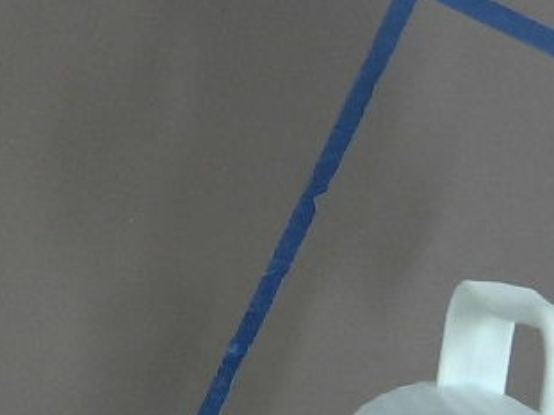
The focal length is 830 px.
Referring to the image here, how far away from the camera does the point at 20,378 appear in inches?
15.21

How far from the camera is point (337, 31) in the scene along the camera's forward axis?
0.35 m

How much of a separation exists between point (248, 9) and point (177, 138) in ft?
0.20

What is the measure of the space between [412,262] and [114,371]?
0.484ft

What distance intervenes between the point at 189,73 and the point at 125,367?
139mm

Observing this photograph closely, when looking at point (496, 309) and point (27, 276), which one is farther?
point (27, 276)

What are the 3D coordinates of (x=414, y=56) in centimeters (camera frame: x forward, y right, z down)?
(35.7, 5.9, -6.4)

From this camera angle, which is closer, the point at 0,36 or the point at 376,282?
the point at 0,36

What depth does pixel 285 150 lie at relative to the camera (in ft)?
1.20

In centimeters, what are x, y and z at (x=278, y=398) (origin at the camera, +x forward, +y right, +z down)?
(39.1, 0.1, 9.1)

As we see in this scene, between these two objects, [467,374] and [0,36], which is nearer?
[467,374]

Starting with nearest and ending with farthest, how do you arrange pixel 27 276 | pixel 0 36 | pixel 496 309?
1. pixel 496 309
2. pixel 0 36
3. pixel 27 276

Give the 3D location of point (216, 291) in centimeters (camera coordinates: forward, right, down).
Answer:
(37.9, -2.8, 3.8)

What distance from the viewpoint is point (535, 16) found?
35.4 cm

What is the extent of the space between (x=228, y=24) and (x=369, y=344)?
0.519ft

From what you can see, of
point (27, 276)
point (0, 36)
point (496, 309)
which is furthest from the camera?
point (27, 276)

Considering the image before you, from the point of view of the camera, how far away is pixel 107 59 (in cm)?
35.5

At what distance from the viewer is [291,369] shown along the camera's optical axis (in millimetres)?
388

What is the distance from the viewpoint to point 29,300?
0.38m

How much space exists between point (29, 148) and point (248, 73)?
100mm

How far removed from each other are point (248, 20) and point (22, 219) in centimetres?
13.3

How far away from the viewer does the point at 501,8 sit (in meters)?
0.35

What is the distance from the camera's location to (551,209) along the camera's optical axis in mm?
373
